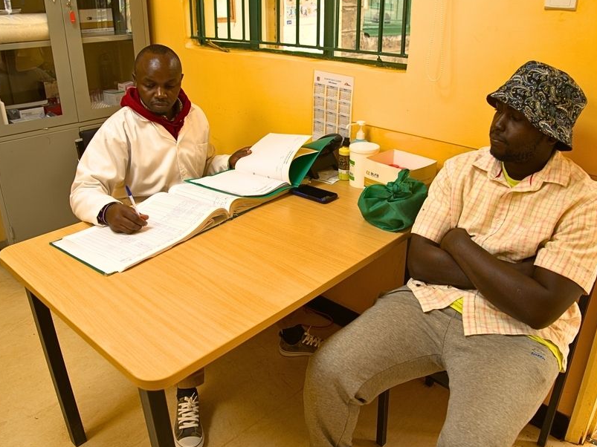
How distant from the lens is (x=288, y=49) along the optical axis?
229cm

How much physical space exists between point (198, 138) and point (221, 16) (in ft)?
2.62

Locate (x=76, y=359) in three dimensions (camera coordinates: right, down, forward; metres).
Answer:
(-0.91, 0.56, 2.23)

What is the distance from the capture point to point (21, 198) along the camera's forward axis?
2679 mm

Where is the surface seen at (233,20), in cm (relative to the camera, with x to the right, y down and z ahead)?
(-30, -95, 249)

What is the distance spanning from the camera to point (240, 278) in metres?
1.36

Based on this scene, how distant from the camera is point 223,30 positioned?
8.40ft

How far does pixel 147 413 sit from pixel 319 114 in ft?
4.63

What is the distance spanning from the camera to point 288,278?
1.35 m

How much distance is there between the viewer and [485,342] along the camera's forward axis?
55.6 inches

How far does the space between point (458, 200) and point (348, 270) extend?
42 centimetres

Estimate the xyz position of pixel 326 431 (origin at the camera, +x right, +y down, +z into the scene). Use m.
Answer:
(0.08, 0.56, 1.44)

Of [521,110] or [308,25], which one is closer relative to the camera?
[521,110]

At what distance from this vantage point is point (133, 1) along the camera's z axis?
2.74 metres

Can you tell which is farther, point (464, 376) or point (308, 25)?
point (308, 25)

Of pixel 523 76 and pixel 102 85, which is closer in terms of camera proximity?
pixel 523 76

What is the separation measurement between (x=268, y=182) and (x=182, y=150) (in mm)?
380

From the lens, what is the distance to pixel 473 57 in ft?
5.54

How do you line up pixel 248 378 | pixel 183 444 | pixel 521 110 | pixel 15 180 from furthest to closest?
pixel 15 180 → pixel 248 378 → pixel 183 444 → pixel 521 110

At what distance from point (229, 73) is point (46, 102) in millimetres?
980

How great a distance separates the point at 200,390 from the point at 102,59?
1.85 metres

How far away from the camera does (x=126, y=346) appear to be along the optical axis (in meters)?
1.10

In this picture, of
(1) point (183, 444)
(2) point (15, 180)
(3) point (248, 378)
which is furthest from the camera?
(2) point (15, 180)
